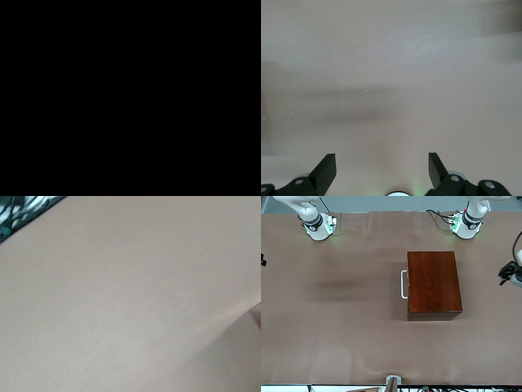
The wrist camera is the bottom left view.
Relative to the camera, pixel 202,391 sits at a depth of 23.7 inches.
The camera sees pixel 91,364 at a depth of 25.9 inches.
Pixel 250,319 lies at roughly 23.0 inches from the camera.
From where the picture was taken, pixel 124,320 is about 25.3 inches away.
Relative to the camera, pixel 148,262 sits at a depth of 25.0 inches.
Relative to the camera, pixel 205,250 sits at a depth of 23.9 inches.
